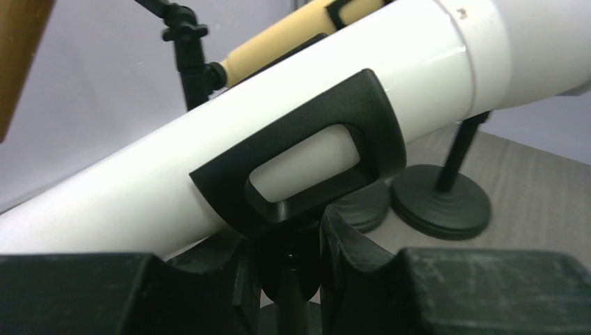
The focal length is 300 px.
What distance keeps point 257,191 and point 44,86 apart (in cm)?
39.3

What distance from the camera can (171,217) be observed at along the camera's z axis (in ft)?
0.228

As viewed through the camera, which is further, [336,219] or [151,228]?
[336,219]

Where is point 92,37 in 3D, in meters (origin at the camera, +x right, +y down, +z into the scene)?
(-0.241, -0.156, 0.353)

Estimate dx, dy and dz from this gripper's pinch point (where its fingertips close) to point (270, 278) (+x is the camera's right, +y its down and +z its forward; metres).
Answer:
(-0.006, 0.020, -0.044)

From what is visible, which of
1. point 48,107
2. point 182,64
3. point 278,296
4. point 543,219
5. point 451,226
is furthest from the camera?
point 48,107

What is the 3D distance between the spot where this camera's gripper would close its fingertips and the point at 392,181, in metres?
0.237

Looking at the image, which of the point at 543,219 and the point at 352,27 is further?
the point at 543,219

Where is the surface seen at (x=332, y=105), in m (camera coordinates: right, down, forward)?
(0.008, -0.013, 0.062)

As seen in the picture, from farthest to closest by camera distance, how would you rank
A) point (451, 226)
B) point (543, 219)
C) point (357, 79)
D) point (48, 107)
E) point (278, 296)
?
1. point (48, 107)
2. point (543, 219)
3. point (451, 226)
4. point (278, 296)
5. point (357, 79)

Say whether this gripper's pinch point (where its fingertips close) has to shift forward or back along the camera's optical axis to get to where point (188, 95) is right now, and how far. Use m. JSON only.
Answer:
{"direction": "forward", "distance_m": 0.070}

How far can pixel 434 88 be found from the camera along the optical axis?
6.5 cm

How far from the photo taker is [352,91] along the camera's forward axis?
62mm

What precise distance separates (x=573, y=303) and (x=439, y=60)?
0.049 meters

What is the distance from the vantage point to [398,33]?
6.4 cm

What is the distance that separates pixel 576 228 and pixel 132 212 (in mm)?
421

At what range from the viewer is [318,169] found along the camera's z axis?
0.071 metres

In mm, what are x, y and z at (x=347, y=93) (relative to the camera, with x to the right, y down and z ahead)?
(11, -16, 62)

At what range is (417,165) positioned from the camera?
374 millimetres

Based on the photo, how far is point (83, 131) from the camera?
15.18 inches

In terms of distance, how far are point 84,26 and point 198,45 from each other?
247mm

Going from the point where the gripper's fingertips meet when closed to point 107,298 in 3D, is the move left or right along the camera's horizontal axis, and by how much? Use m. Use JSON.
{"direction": "left", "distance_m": 0.017}

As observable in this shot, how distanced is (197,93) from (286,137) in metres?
0.177

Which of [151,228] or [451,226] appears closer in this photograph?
[151,228]

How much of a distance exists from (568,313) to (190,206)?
65mm

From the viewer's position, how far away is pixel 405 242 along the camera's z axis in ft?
0.975

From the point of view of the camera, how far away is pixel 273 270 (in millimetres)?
103
